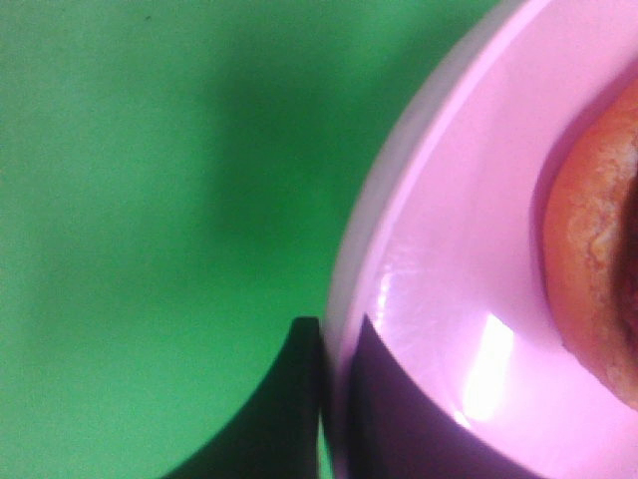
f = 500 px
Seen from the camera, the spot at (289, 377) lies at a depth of 9 cm.
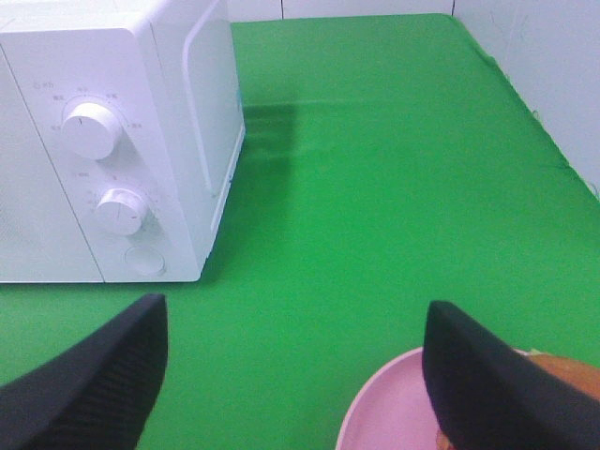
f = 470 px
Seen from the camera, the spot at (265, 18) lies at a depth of 110 cm.
